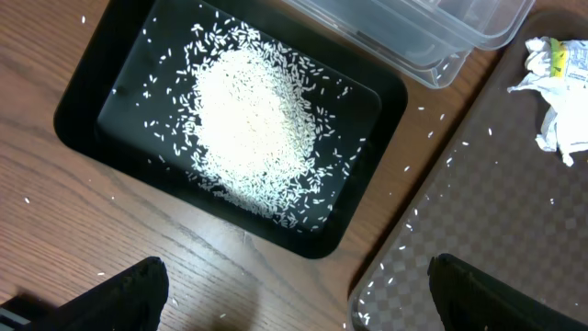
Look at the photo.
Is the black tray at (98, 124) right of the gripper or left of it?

left

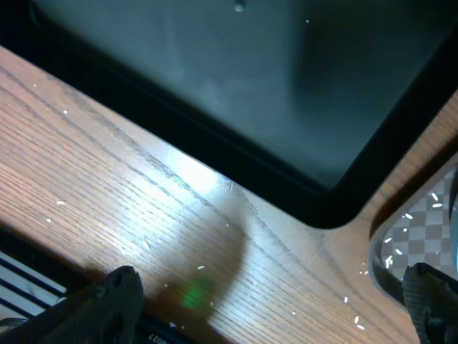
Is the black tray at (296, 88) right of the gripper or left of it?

right

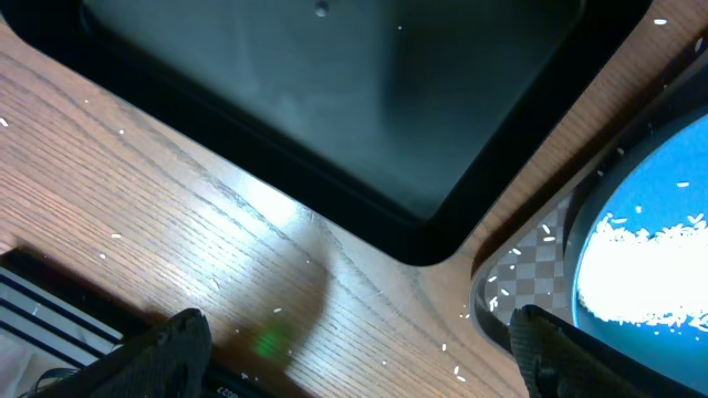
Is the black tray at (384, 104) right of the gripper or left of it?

right

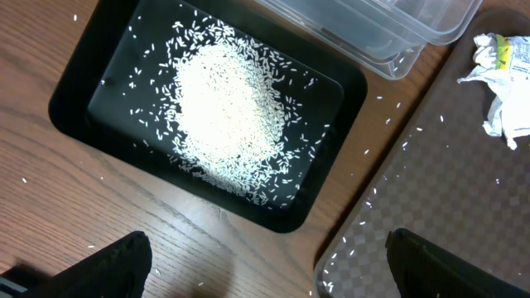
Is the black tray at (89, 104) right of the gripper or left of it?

left

